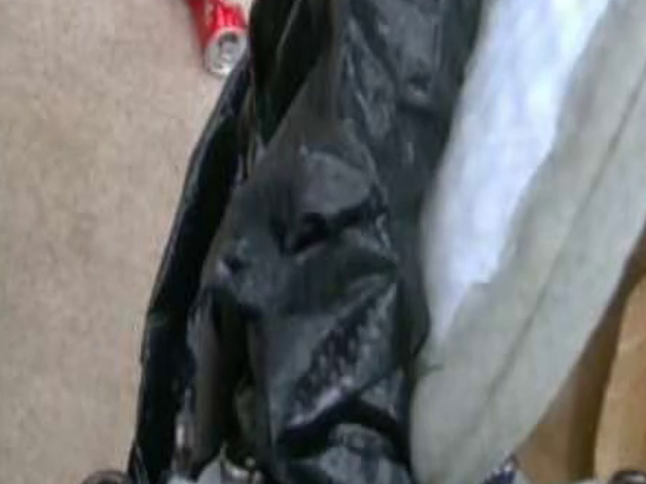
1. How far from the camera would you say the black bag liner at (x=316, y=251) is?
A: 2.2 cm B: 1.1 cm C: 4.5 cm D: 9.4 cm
D
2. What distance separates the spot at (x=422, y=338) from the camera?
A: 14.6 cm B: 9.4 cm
B
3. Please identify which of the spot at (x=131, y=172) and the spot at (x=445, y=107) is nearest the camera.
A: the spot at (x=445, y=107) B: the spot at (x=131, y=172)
A
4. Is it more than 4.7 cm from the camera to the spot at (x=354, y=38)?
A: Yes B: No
A
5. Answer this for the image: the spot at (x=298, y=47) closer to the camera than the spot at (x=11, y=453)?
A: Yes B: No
A
